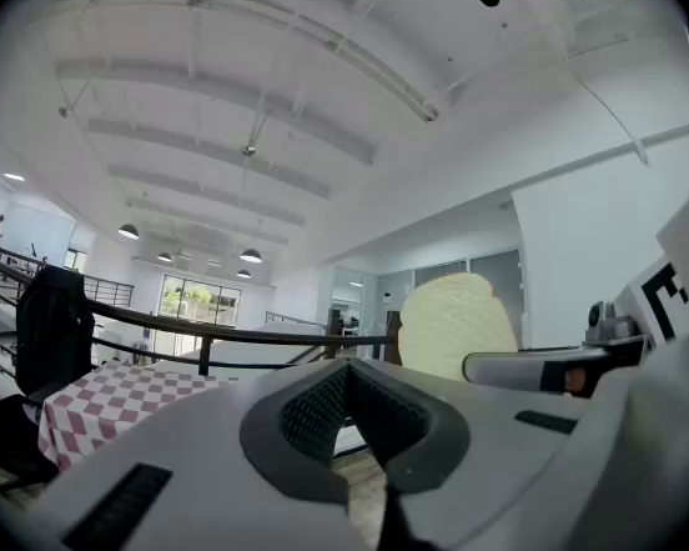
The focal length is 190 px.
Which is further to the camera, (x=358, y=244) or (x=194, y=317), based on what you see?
(x=194, y=317)

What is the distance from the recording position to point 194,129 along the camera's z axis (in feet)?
6.780

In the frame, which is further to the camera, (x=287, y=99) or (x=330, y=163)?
(x=330, y=163)

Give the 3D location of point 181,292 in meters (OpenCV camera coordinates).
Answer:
(-5.867, 0.675, 5.581)

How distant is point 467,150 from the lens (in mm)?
1310

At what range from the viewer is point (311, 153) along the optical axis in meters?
2.705

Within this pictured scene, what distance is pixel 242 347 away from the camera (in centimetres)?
220.6

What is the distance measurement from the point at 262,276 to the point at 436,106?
684.0 cm

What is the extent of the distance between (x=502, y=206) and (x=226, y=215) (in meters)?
6.212

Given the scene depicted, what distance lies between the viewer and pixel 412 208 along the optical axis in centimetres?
178.5

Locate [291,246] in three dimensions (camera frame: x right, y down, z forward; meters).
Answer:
(-1.556, -0.838, 5.369)

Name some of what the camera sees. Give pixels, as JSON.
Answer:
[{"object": "bread slice", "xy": [454, 321]}]

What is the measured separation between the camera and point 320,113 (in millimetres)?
1947

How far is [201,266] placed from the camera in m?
5.701

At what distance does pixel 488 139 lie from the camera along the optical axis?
1137 millimetres

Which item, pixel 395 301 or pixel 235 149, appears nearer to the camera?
pixel 235 149

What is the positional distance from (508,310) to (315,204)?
13.778 ft

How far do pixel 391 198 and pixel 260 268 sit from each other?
5.879 metres
